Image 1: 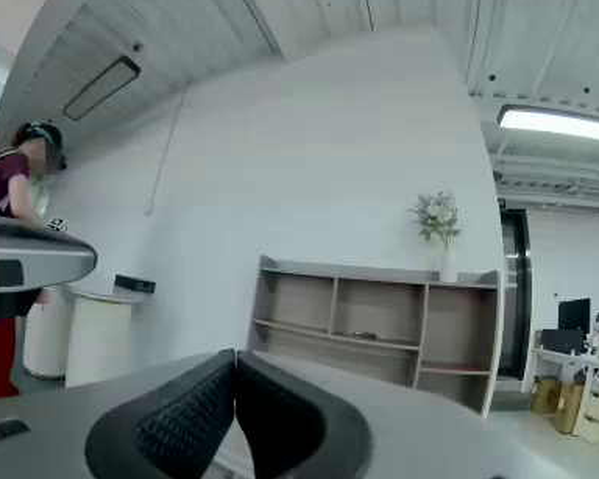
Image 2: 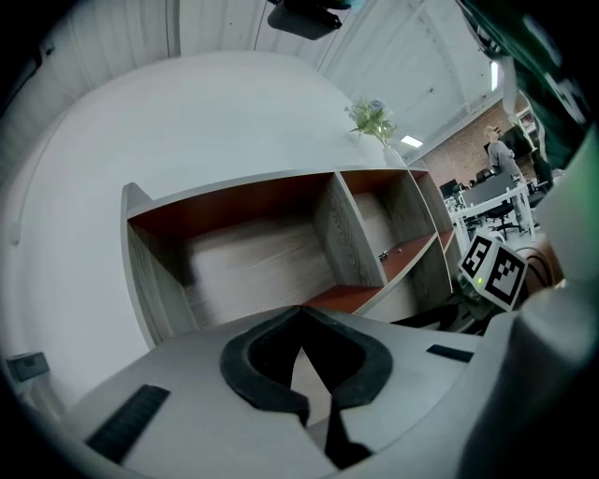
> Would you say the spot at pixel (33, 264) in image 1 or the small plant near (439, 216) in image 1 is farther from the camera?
the small plant near (439, 216) in image 1
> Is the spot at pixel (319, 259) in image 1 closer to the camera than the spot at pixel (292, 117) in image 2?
no
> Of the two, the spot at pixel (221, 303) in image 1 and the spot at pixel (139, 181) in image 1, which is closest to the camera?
the spot at pixel (221, 303) in image 1
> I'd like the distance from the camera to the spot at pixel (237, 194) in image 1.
4.6 feet
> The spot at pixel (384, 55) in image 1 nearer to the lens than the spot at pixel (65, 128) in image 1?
yes
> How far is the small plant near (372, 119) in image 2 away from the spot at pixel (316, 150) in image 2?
0.8 feet
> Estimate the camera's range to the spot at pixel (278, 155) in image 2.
1.3 feet
